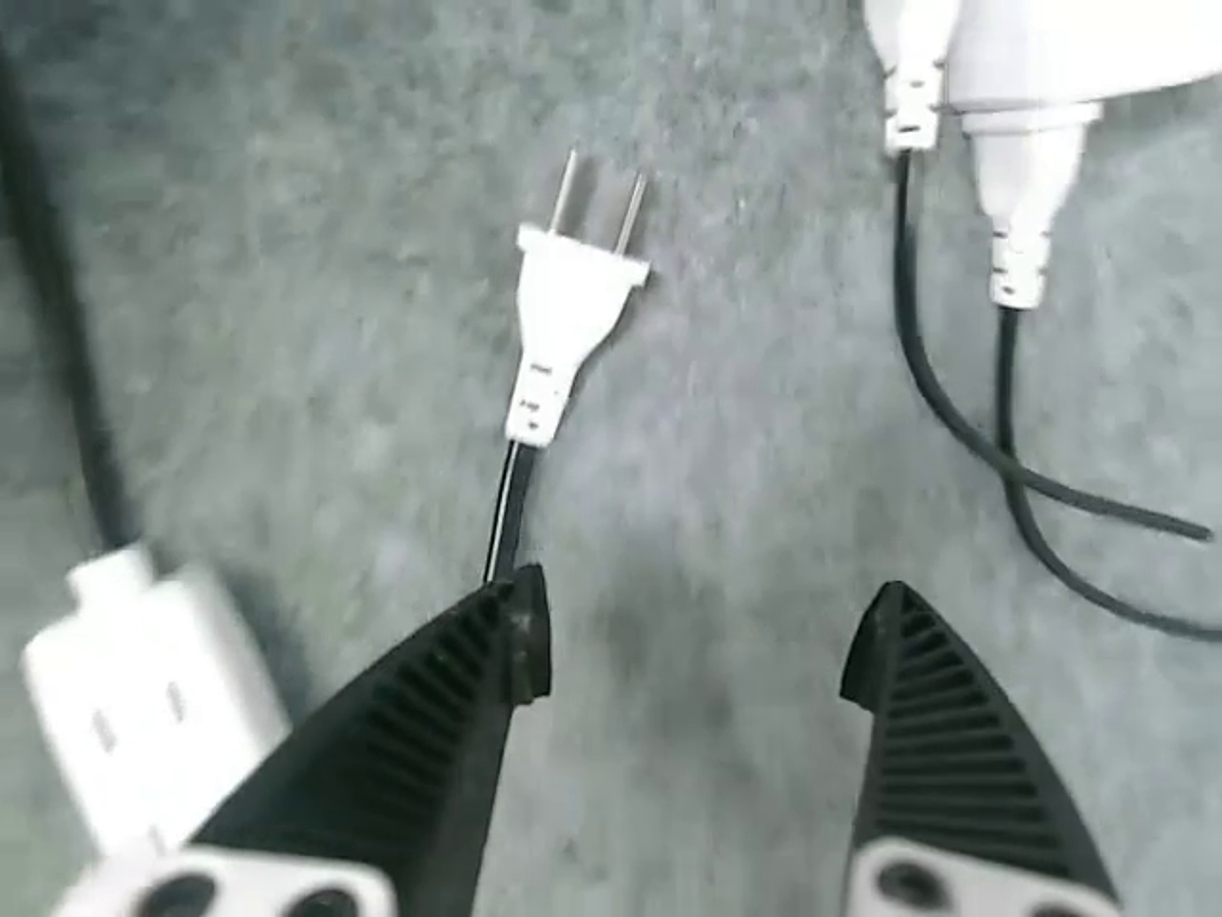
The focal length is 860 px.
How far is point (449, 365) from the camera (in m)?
0.172
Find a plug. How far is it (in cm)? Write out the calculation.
Position in the image: (575, 285)
Edge pixels: (518, 296), (625, 303)
Span in pixels = sqrt((625 - 518)^2 + (303 - 296)^2) = 107 px
Physical span: about 2.1 cm
Distance from the camera = focal length * physical span / span in pixels = 860 * 2.1 / 107 = 16.9 cm
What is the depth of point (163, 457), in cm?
16.3
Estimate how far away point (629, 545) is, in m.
0.187
